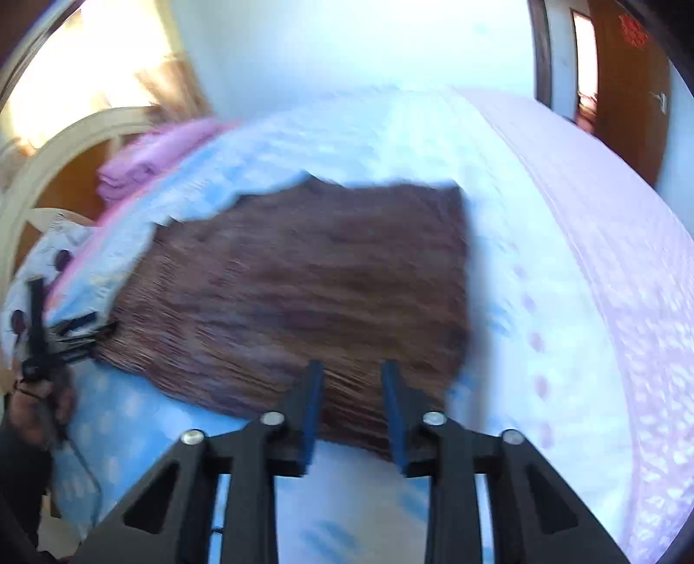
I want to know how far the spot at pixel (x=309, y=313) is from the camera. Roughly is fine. The spot at pixel (x=309, y=313) appears at a camera distance of 18 cm.
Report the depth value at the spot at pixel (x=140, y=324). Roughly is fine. The spot at pixel (x=140, y=324) lies at roughly 23 cm from the camera.
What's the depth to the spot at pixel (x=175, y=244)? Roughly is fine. Along the camera's viewing axis, the spot at pixel (x=175, y=244) is 31 cm out.
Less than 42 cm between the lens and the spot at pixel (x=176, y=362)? yes
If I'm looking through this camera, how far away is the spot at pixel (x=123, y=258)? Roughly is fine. The spot at pixel (x=123, y=258) appears at a camera distance of 36 cm.
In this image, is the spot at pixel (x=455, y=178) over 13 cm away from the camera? yes
